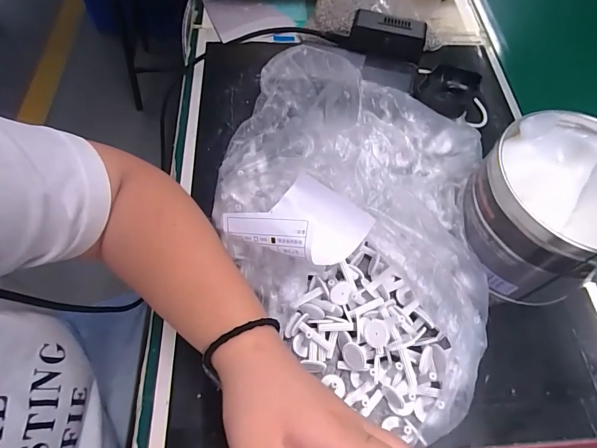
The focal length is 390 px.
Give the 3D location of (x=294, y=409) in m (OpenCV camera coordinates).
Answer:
(-0.002, 0.095, 0.199)

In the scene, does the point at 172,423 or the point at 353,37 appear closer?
the point at 172,423

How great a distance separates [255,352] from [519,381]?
8.76 inches

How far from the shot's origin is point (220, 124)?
16.56 inches

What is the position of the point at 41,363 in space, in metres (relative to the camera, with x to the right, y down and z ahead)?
(-0.168, 0.091, 0.254)

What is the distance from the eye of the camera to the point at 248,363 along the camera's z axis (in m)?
0.219

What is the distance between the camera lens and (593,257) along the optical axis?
0.837 feet

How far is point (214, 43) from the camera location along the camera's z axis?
0.489 meters

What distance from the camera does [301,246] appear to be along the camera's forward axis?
252 millimetres

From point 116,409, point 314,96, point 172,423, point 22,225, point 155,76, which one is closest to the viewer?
point 22,225

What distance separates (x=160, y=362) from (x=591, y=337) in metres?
0.352

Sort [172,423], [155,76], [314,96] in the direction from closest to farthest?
[172,423]
[314,96]
[155,76]

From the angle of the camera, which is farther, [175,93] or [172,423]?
[175,93]

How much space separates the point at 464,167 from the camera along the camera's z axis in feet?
1.137

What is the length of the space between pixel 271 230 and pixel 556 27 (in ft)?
5.737

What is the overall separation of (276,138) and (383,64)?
0.499 feet

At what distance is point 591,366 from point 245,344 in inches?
11.27

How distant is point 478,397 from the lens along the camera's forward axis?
29.6 centimetres

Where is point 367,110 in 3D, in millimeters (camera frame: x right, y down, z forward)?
(63, -103, 352)

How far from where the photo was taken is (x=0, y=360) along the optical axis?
0.744 ft

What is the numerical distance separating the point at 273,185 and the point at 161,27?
3.958 feet

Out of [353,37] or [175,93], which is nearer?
[353,37]

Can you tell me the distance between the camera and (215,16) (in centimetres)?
51.3
